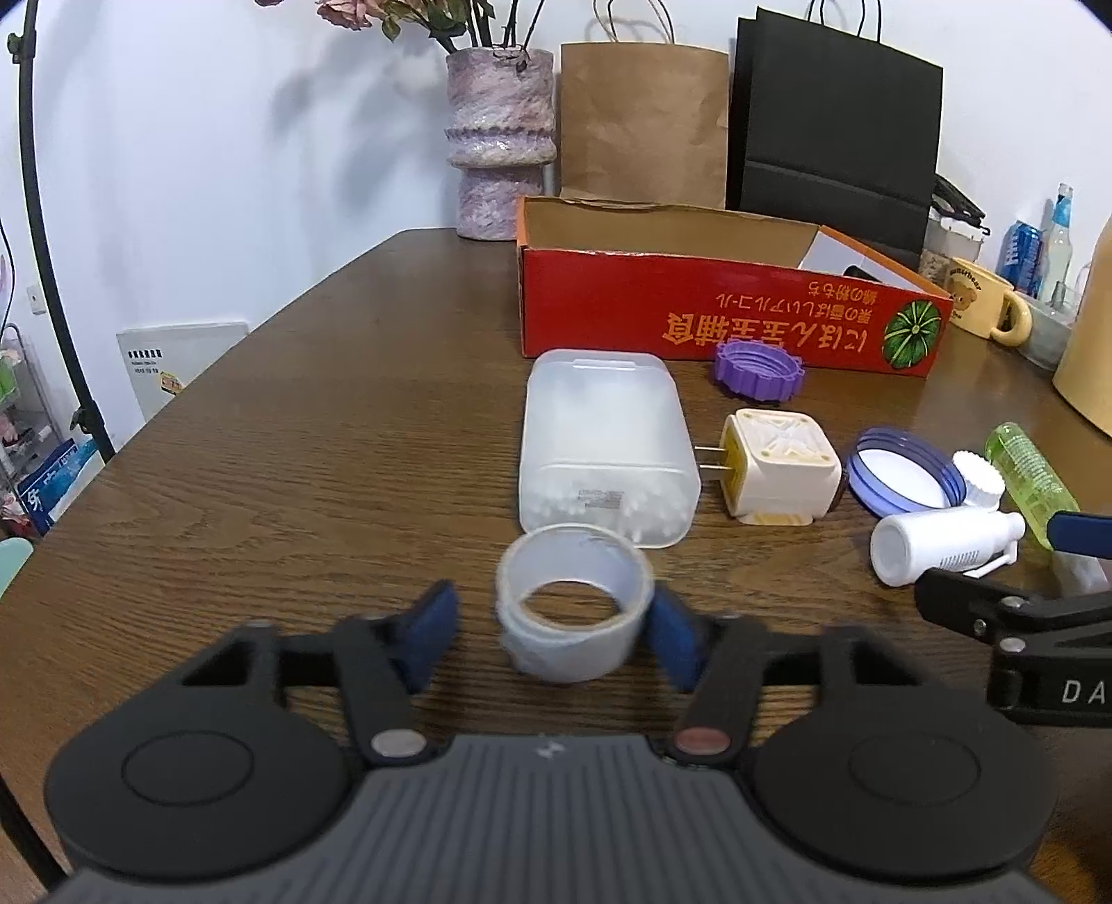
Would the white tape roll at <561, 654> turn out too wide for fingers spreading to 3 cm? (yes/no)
yes
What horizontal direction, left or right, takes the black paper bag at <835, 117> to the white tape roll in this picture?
left
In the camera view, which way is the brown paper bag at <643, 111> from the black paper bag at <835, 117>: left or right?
left
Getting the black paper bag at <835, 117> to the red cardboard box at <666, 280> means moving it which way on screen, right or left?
left
